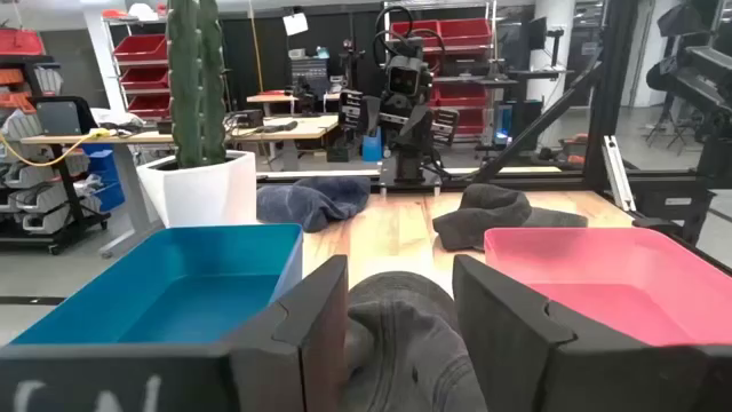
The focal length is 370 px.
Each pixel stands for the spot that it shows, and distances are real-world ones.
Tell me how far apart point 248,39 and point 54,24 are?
2134mm

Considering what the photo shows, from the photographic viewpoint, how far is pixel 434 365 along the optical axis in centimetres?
26.0

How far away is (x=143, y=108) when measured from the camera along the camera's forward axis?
376.5 cm

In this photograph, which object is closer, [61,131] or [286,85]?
[61,131]

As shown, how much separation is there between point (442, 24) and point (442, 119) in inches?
131.42

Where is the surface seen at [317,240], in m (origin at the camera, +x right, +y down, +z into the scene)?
(-0.081, 0.049, 0.582)

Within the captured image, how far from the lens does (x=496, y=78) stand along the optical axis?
3.426m

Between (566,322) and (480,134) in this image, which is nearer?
(566,322)

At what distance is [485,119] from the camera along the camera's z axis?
3513mm

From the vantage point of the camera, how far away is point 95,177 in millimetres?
2824

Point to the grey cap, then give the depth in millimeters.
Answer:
(400, 333), 299 millimeters

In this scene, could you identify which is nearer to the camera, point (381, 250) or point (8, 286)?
point (381, 250)

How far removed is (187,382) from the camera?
0.117 feet

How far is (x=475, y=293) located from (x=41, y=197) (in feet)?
10.158

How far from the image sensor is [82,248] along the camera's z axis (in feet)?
8.283

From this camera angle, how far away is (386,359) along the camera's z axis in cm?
29.3

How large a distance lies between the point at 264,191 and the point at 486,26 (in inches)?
135.93

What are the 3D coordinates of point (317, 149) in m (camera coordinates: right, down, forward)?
(-0.356, -0.415, 2.551)
